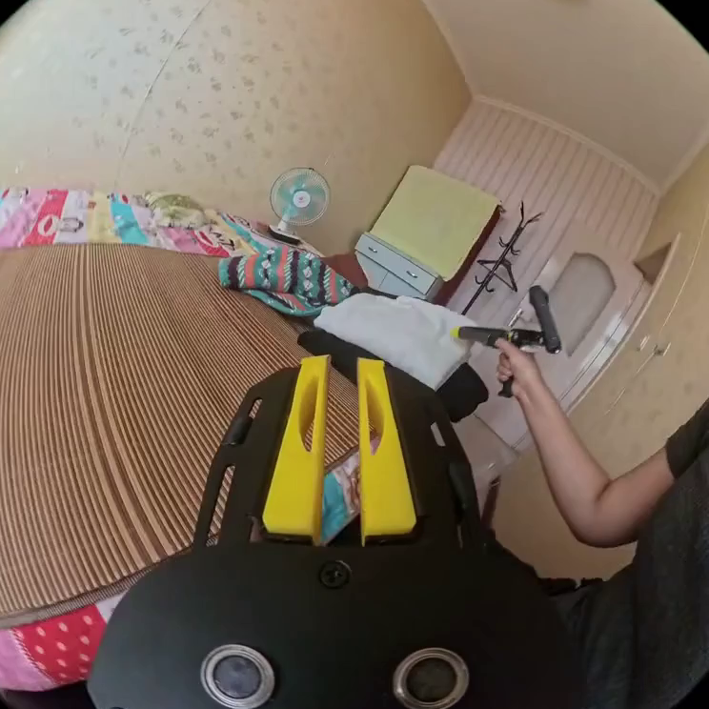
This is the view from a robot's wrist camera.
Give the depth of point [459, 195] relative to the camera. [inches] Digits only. 93.3
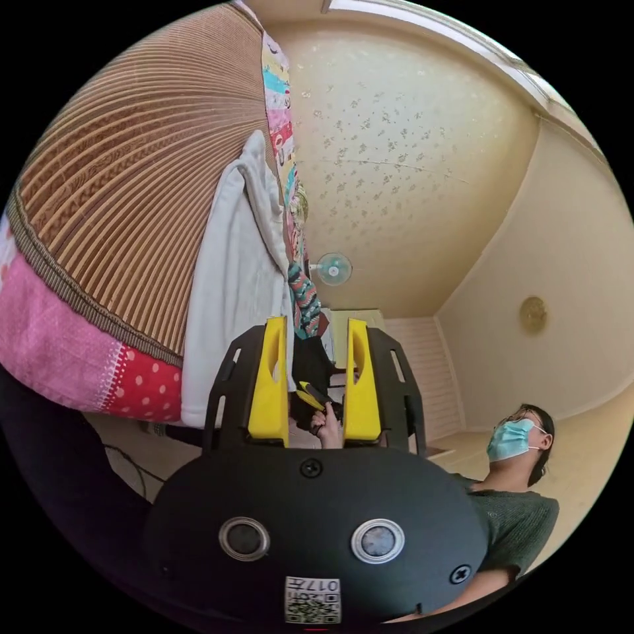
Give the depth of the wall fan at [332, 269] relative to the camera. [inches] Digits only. 82.6
